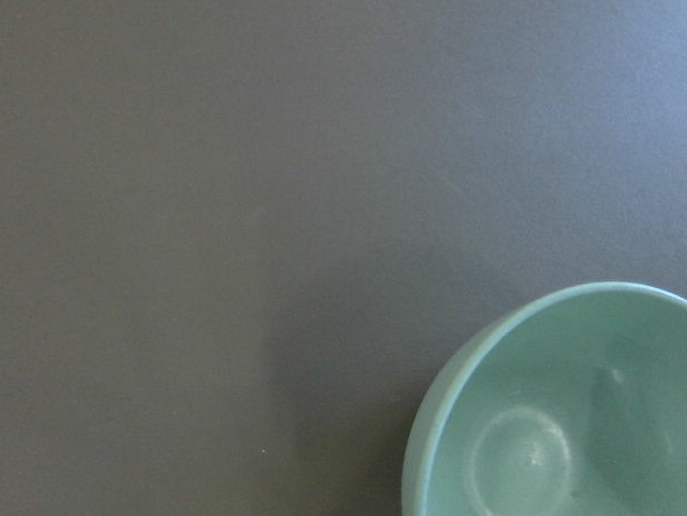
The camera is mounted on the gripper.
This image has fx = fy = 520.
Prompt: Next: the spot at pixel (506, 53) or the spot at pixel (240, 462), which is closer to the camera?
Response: spot at pixel (240, 462)

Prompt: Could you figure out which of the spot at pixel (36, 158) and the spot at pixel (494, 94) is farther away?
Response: spot at pixel (494, 94)

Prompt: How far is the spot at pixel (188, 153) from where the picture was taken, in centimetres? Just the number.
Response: 19.0

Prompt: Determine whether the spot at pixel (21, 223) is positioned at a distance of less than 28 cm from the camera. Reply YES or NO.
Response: YES

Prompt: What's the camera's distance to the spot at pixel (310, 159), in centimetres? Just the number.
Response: 20.1

